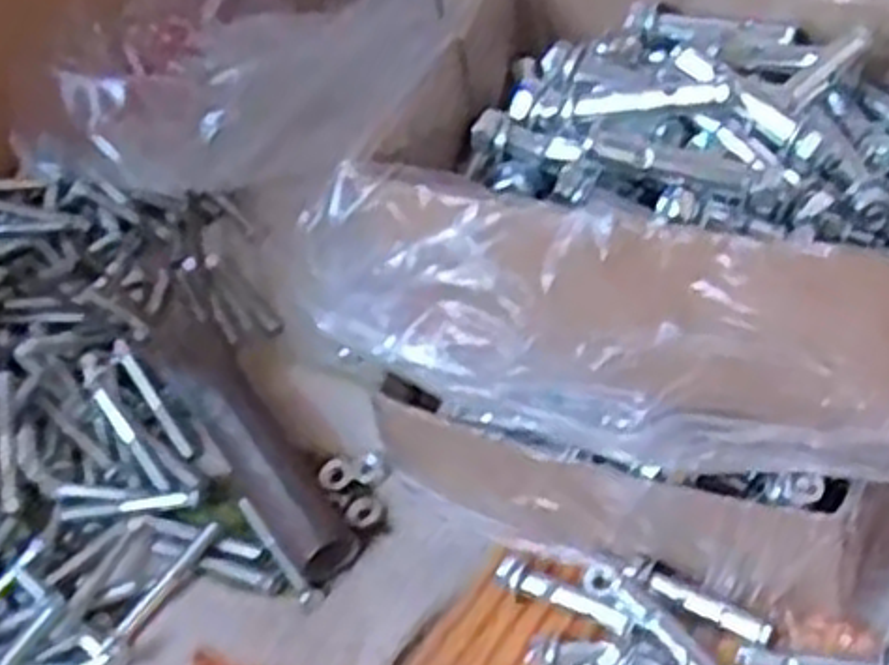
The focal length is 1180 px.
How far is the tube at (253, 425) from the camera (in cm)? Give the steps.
Endpoints: (164, 314), (340, 574)
Physical size: about 12.6 cm
Size in the image = sqrt((340 - 164)^2 + (574 - 314)^2) = 314 px
Depth = focal length * physical size / size in the image = 1180 * 12.6 / 314 = 47.4 cm
